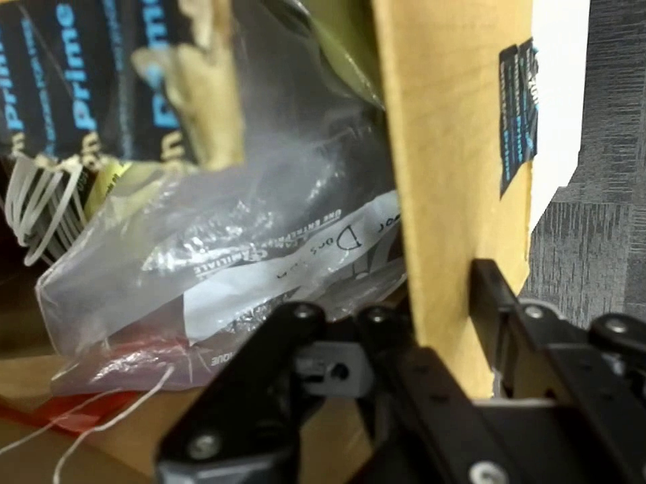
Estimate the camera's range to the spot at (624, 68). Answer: The spot at (624, 68) sits about 100.0 centimetres away.
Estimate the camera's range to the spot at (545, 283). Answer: The spot at (545, 283) sits about 126.2 centimetres away.
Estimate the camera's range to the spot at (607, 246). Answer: The spot at (607, 246) sits about 114.4 centimetres away.
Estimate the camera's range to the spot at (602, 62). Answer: The spot at (602, 62) sits about 101.8 centimetres away.
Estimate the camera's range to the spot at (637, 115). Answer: The spot at (637, 115) sits about 101.6 centimetres away.
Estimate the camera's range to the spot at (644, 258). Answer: The spot at (644, 258) sits about 110.7 centimetres away.
